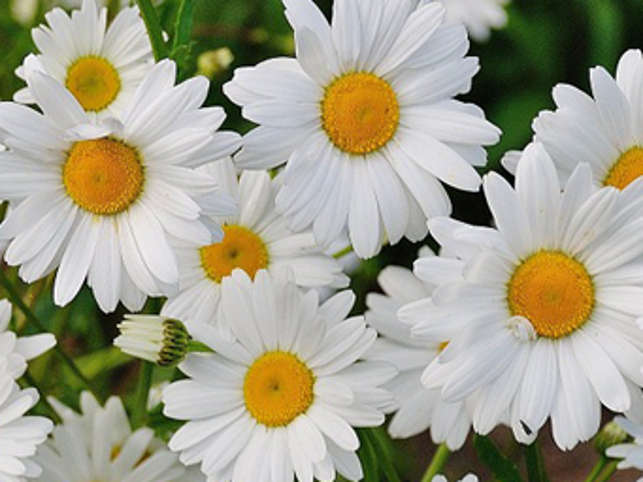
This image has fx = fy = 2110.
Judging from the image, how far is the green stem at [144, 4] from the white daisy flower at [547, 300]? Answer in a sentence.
The white daisy flower at [547, 300] lies at a distance from the green stem at [144, 4] of about 8.5 cm.
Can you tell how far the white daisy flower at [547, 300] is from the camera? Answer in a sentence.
The white daisy flower at [547, 300] appears at a camera distance of 34.4 cm.
